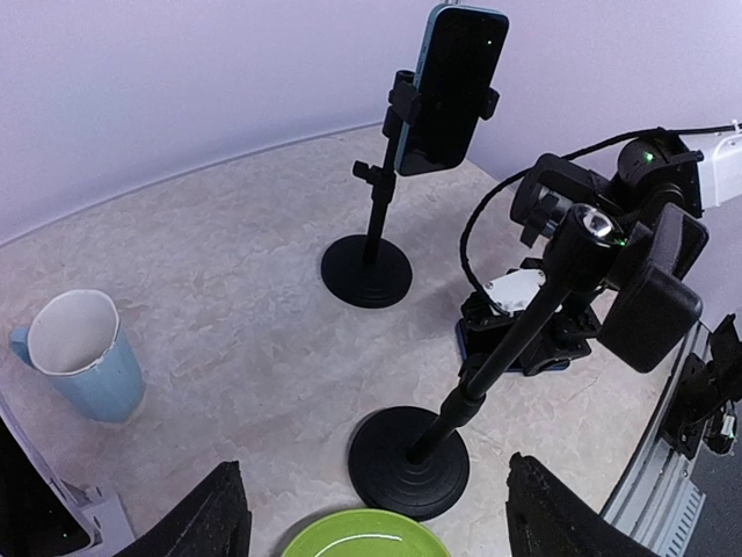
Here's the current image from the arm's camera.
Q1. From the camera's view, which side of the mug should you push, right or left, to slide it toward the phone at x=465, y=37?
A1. Left

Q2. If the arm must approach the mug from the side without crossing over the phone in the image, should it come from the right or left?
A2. Left

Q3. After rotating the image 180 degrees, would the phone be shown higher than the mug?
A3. No

